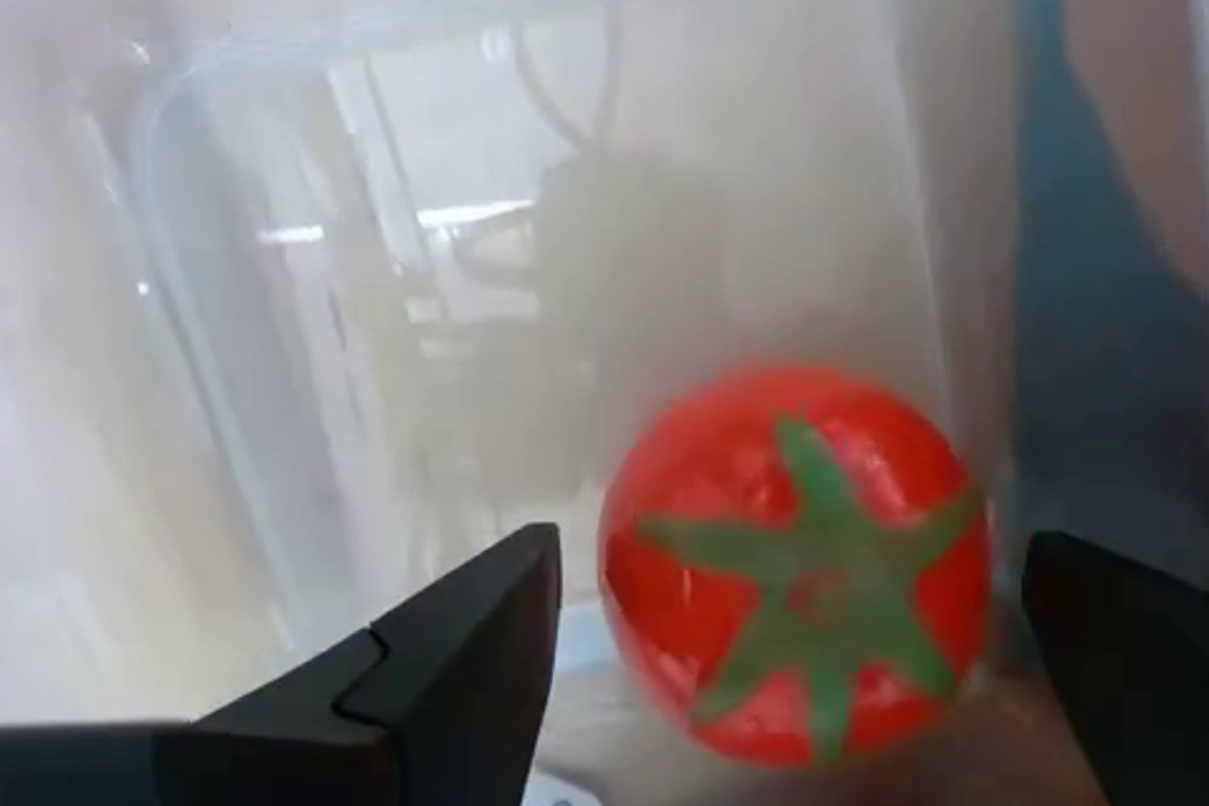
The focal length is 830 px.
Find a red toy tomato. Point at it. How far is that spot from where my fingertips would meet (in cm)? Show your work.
Where the fingertips would meet: at (789, 566), depth ≈ 10.9 cm
Red toy tomato: at (794, 528), depth ≈ 10.0 cm
Forward = object depth - fingertip depth = 10.0 - 10.9 = -0.9 cm
Right of the fingertips ≈ 0.0 cm
Down from the fingertips ≈ -0.6 cm
Distance = √(forward² + right² + down²) = √((-0.9)² + 0.0² + (-0.6)²) = 1.1 cm
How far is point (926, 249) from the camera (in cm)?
14.4
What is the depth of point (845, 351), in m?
0.147
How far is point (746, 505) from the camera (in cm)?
10.1
